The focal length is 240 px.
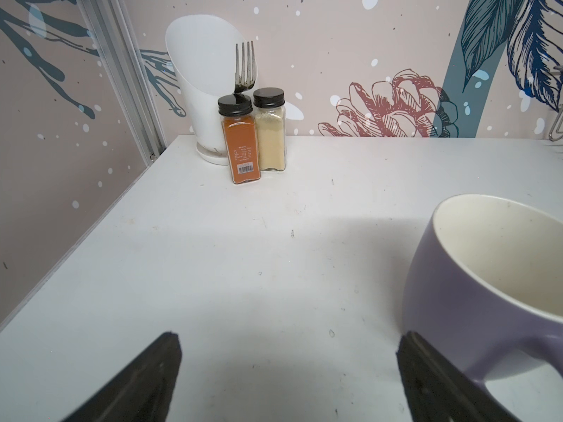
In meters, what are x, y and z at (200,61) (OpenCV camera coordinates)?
(-0.122, -0.212, 0.356)

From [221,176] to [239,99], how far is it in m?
0.113

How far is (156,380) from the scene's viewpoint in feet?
0.269

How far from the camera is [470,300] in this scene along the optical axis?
0.111 m

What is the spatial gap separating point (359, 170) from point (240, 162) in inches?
7.30

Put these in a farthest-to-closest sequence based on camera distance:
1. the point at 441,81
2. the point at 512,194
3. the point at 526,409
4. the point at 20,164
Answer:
the point at 441,81
the point at 512,194
the point at 20,164
the point at 526,409

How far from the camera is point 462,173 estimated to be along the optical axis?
35.6 cm

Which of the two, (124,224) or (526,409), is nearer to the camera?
(526,409)

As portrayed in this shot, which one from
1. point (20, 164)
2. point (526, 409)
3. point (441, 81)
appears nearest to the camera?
point (526, 409)

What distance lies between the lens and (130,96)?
0.421 metres

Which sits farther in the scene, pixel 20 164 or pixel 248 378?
pixel 20 164

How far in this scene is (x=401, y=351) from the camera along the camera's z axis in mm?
92

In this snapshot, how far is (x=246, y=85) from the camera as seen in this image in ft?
0.945

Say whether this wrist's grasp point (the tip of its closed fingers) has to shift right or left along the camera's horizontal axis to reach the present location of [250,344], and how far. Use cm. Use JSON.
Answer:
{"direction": "left", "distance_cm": 2.8}

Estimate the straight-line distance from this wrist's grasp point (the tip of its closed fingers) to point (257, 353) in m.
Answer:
0.105

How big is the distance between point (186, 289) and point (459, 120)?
52.8 centimetres

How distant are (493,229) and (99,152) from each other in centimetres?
48.4

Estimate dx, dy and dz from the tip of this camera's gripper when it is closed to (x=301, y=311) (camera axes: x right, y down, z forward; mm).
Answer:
(14, 33, 111)

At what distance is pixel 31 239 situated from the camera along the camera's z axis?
0.928 ft

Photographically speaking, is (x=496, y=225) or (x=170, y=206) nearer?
(x=496, y=225)

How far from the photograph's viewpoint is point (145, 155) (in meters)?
0.469

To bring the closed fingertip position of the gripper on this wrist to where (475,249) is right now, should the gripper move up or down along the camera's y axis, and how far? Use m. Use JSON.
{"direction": "up", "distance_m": 0.023}

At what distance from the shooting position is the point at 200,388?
17.0 cm

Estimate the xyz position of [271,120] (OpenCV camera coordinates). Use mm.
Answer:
(-14, -116, 321)

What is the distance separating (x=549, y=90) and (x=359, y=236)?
1.524 feet

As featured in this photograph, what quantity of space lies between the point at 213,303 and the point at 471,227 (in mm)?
212

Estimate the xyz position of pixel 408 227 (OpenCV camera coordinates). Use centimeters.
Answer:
(15.1, 1.8, 27.6)
